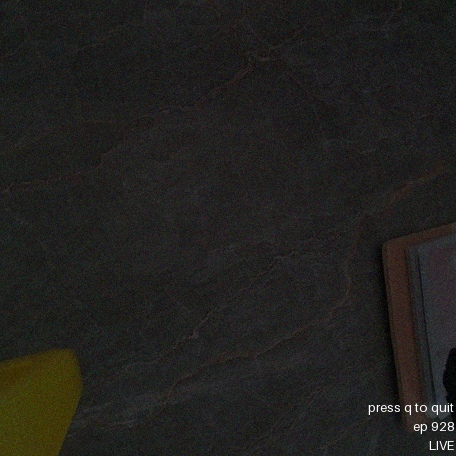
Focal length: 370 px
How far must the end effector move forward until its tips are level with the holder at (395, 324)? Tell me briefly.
8.5 cm or so.

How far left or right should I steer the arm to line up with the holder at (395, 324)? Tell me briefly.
My estimate is 7.0 cm right.

